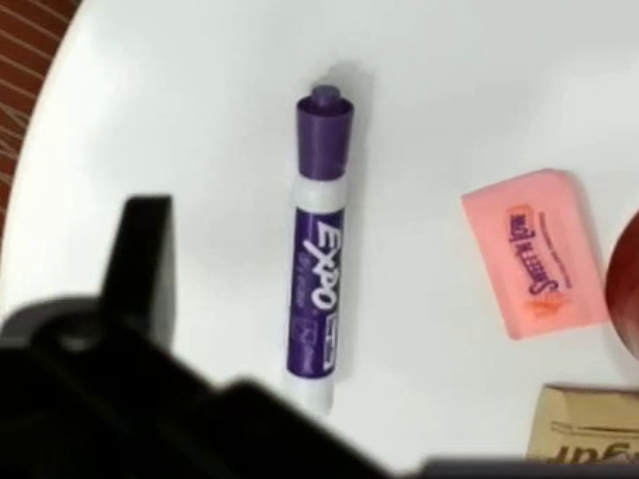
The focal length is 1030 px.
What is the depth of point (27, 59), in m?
0.622
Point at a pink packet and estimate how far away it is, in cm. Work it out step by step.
Location: (536, 252)
Opposite edges: (488, 272), (591, 240)
Span in the image = √((591 - 488)² + (272 - 240)²) = 108 px
True span ≈ 3.6 cm
Depth = focal length × true span / span in the image = 1030 × 3.6 / 108 = 34.3 cm
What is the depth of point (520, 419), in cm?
37.9
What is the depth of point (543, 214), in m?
0.341
